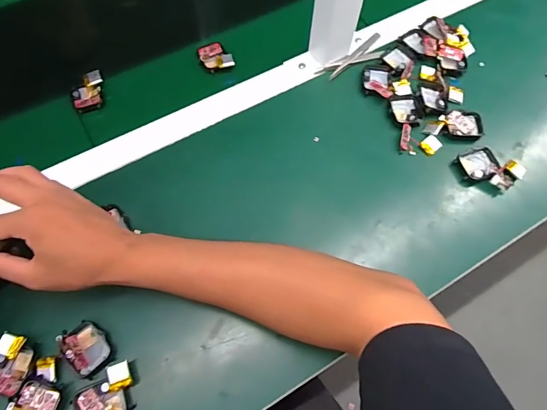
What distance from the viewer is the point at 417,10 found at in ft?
1.775

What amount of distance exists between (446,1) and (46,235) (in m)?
0.594

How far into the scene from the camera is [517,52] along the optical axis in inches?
20.23

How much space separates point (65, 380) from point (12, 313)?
0.089m

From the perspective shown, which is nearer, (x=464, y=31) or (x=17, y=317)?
(x=17, y=317)

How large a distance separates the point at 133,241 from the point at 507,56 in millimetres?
529

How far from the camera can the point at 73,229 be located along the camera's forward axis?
311mm

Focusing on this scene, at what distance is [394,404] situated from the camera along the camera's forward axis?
232 mm

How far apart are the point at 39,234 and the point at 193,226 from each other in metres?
0.175

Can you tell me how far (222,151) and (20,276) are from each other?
0.242 metres

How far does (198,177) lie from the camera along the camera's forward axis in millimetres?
450

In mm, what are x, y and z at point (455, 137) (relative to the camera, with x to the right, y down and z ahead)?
(220, -82, 455)

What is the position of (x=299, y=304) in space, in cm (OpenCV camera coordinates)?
(2.1, 8.2, 31.1)

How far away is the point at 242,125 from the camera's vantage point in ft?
1.507

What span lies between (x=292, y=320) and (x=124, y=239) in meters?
0.159

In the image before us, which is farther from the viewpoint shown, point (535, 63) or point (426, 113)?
point (535, 63)

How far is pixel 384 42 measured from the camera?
20.13 inches

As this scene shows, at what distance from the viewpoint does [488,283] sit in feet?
3.514

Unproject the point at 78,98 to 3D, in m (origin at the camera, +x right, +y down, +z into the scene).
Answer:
(-0.242, -0.132, 0.467)

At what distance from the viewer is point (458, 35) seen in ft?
1.664

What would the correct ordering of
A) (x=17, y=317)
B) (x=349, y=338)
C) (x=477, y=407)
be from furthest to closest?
(x=17, y=317) > (x=349, y=338) > (x=477, y=407)

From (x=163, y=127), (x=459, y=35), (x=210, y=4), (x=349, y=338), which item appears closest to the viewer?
(x=349, y=338)

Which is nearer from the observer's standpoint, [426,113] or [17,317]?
[17,317]
